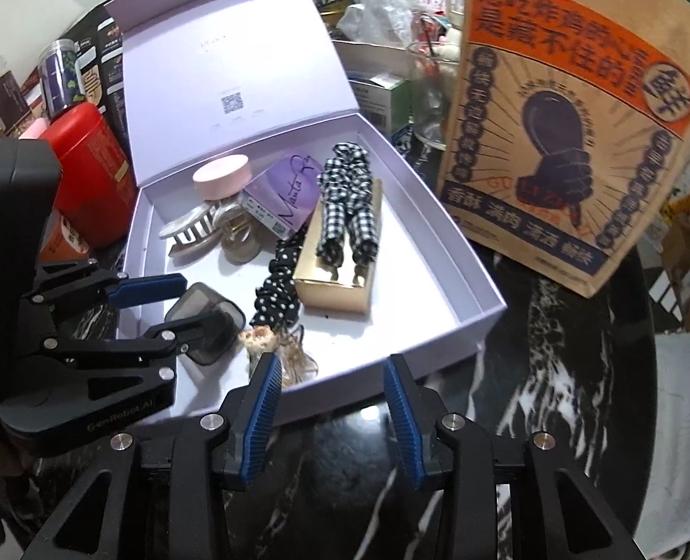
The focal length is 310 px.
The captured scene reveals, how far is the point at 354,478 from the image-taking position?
15.8 cm

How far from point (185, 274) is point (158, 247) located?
0.136 ft

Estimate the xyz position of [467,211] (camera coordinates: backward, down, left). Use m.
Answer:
(-0.220, -0.052, -0.092)

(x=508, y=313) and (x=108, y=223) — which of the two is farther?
(x=108, y=223)

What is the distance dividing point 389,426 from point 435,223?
13.3 centimetres

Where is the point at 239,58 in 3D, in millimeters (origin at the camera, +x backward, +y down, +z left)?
(-240, -219, 101)

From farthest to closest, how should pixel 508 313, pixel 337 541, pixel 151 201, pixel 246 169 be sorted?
pixel 151 201 → pixel 246 169 → pixel 508 313 → pixel 337 541

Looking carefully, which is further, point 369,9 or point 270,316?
point 369,9

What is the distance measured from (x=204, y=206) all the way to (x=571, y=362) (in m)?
0.312

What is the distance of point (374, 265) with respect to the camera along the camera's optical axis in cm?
21.2

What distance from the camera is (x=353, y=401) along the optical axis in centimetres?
18.2

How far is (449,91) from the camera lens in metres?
0.295

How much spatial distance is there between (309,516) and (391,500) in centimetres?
4.9

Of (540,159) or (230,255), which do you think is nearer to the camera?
(540,159)

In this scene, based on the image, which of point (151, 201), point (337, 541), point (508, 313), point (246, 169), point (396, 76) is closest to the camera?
point (337, 541)

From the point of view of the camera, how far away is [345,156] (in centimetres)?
20.6

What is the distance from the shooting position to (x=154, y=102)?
23.3 cm

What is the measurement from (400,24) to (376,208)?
11.10 inches

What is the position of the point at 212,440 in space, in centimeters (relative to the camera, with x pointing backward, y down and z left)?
(-6.8, 4.2, 3.4)

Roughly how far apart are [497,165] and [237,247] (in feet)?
0.663

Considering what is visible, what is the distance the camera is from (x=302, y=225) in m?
0.236

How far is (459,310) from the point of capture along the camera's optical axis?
0.197 metres

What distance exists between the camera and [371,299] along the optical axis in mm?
213
